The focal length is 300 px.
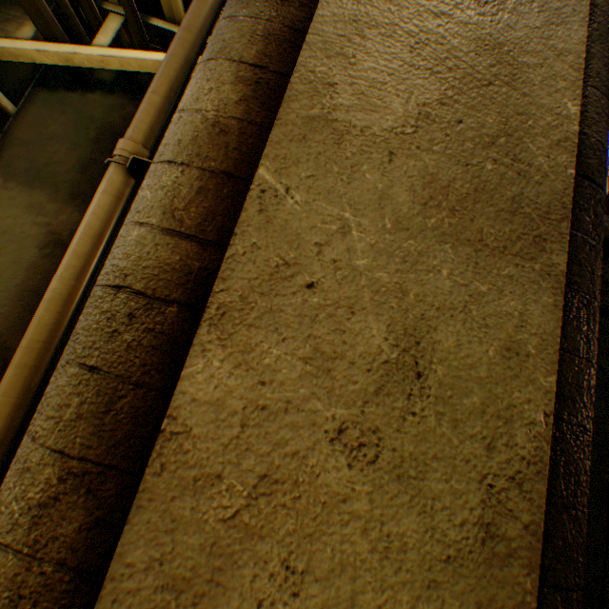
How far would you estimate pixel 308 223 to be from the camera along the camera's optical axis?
4.41 ft

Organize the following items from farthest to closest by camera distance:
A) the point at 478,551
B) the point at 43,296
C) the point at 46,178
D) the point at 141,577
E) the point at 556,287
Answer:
the point at 46,178 > the point at 43,296 > the point at 556,287 > the point at 478,551 > the point at 141,577

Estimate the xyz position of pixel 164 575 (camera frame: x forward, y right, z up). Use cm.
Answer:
(102, -47, -91)

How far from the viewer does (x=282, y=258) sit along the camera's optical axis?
130 cm

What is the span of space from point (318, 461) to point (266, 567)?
38 centimetres

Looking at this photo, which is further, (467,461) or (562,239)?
(562,239)

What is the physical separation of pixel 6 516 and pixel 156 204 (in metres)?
1.64

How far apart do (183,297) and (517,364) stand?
1607 mm

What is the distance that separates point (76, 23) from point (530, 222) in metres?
4.51

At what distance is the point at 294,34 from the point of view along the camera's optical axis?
203cm

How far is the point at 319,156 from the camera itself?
1.42 m

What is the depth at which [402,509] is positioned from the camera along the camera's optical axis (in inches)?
45.1

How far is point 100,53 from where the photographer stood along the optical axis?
294cm

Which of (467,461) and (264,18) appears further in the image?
(264,18)

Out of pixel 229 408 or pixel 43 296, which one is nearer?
pixel 229 408

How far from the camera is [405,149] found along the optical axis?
1479 millimetres

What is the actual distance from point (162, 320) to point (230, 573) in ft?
3.60

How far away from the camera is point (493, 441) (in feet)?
4.05

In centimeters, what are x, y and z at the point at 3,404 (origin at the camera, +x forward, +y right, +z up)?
(170, -168, -56)

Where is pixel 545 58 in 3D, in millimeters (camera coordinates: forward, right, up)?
(1703, 1349, 1376)

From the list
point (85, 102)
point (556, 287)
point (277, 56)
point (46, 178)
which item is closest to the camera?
point (556, 287)

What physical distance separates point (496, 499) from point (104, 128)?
4534 millimetres

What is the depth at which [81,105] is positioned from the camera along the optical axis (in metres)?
3.38
